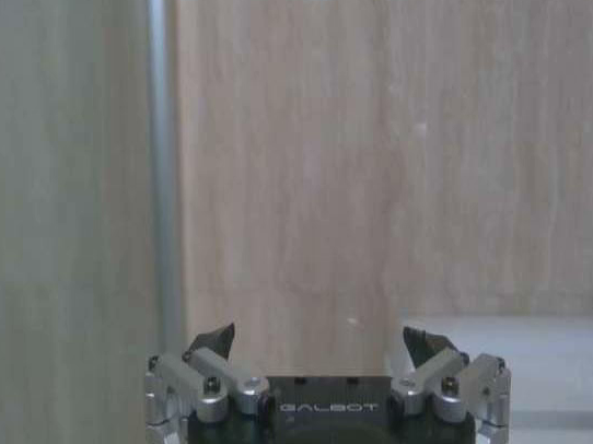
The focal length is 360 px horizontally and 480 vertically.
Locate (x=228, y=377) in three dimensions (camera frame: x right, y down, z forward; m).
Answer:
(-0.024, 0.041, 0.123)

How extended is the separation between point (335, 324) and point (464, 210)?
0.260m

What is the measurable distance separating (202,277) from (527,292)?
1.812 feet

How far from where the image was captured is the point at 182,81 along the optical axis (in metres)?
0.564

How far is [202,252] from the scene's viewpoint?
56.5cm

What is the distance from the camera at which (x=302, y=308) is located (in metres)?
0.575

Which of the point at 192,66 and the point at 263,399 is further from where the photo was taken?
the point at 192,66

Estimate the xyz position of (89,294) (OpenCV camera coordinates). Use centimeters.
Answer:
(-37.1, 9.8, 63.9)

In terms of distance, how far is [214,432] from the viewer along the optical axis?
0.110 metres

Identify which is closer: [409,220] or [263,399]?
[263,399]

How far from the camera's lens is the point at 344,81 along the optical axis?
55.9 cm

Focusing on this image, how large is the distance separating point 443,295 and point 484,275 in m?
0.075

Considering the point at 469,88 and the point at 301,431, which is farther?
the point at 469,88

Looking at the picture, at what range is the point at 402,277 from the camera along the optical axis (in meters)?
0.592

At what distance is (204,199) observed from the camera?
56.3cm

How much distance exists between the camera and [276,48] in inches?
22.10

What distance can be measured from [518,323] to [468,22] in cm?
35.9

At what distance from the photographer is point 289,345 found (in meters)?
0.582

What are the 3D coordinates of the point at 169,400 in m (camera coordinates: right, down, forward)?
(-0.050, 0.053, 0.139)

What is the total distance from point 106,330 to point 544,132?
0.794 m

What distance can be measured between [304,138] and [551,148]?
0.417m
